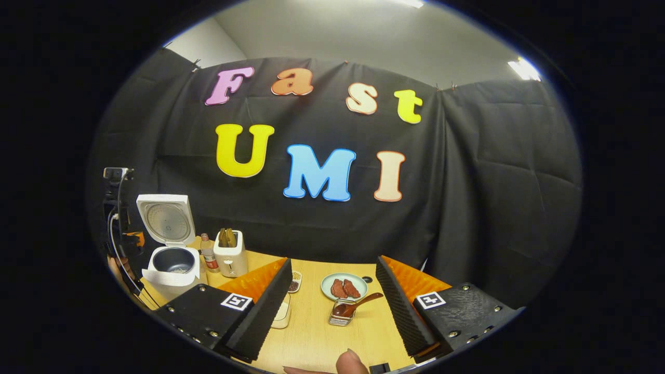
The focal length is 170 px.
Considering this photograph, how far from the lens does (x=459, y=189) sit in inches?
27.75

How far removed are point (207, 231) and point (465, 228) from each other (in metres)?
1.436

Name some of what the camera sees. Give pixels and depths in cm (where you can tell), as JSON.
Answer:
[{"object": "wooden table", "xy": [311, 332]}, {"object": "chopstick holder", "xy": [336, 319]}, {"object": "wooden spoon", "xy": [358, 304], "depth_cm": 38.8}]

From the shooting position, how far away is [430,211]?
0.862 meters

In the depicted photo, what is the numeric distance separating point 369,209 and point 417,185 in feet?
1.104

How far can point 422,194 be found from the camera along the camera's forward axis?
0.896 metres

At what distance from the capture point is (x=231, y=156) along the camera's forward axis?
720mm

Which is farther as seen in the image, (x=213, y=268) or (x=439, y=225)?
(x=439, y=225)

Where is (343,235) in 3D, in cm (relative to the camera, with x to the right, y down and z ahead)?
(5.6, 28.2, 88.4)

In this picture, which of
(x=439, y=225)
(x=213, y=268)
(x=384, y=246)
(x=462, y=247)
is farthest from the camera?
(x=384, y=246)

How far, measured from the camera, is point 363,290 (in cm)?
57.4

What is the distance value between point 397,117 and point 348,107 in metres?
0.295

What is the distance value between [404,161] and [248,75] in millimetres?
1072

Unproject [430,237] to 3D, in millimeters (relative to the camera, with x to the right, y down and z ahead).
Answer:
(576, 316, 823)

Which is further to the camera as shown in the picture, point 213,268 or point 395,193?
point 395,193

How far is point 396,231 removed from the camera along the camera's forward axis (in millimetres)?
898

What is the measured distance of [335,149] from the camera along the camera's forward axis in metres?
0.816

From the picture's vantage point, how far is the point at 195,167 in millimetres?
683
